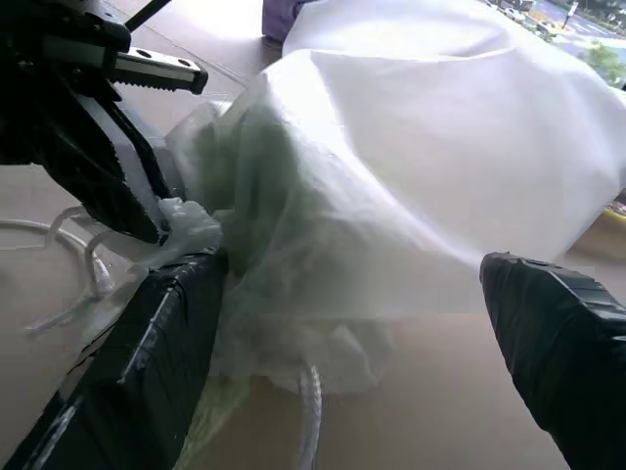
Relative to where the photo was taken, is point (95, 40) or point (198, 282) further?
point (95, 40)

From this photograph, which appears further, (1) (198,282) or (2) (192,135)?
(2) (192,135)

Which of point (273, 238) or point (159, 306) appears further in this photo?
point (273, 238)

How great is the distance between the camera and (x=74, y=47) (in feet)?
0.396

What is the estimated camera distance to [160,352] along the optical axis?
62 mm

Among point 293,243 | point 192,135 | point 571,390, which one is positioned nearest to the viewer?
point 571,390

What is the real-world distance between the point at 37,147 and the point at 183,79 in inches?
2.78

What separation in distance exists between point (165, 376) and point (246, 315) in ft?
0.121

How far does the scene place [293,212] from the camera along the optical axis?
3.56 inches

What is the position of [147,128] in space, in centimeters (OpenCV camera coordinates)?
(-5.4, -3.6, 13.2)

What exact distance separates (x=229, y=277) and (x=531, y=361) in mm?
70

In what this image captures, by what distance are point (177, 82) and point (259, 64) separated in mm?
233

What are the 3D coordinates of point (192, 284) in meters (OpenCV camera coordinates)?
(-0.022, 0.010, 0.076)

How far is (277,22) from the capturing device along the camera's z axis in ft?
1.343

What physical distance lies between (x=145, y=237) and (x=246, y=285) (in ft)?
0.135

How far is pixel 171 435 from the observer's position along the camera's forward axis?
0.067 metres

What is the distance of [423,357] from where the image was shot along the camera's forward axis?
0.501 feet

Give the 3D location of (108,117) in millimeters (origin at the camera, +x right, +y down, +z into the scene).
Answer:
(-62, -37, 120)

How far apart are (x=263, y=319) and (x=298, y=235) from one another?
0.088 ft

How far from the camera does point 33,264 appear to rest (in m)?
0.167

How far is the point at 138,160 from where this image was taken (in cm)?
12.0

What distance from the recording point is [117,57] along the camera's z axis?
135 millimetres

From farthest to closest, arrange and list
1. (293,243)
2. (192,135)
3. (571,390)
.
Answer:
(192,135) > (293,243) > (571,390)
